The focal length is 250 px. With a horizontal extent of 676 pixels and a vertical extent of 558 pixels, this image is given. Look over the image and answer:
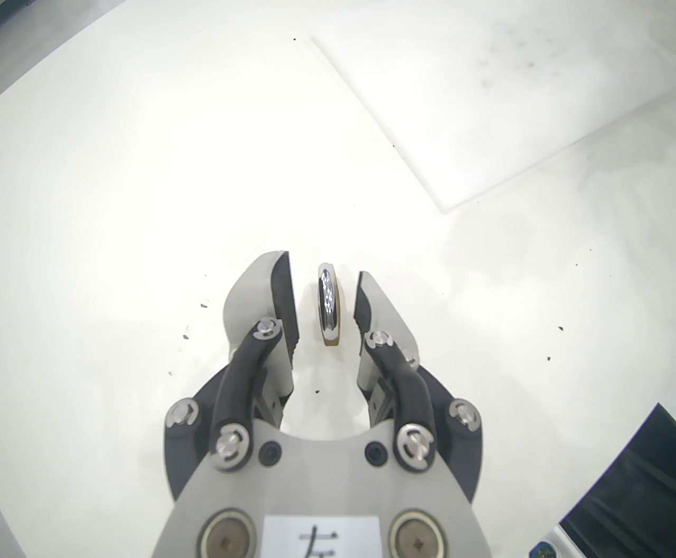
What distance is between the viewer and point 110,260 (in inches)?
7.08

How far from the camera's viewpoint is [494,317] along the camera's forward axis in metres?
0.168

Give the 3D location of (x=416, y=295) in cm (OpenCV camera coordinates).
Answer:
(6.0, 1.1, 17.1)

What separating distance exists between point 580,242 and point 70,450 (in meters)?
0.393

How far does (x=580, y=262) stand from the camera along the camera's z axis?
17.3 centimetres

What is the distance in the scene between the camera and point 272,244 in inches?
7.05

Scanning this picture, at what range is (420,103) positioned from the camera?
19.4 cm

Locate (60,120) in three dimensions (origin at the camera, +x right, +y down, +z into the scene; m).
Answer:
(-0.241, -0.143, 0.203)

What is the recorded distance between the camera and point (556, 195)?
0.180 m

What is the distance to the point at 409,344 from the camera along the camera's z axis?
0.299 ft

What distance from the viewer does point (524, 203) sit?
0.590 ft

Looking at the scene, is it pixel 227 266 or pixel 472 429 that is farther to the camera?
pixel 227 266

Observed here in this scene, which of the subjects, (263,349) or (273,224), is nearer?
(263,349)

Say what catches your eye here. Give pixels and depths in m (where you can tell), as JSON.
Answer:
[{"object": "worktop", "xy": [157, 157], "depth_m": 0.193}, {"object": "lock", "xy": [330, 310]}]

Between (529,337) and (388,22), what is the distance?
28.2 centimetres

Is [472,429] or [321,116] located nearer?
[472,429]

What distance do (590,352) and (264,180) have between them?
0.263 meters

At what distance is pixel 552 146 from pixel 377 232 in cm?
15.8
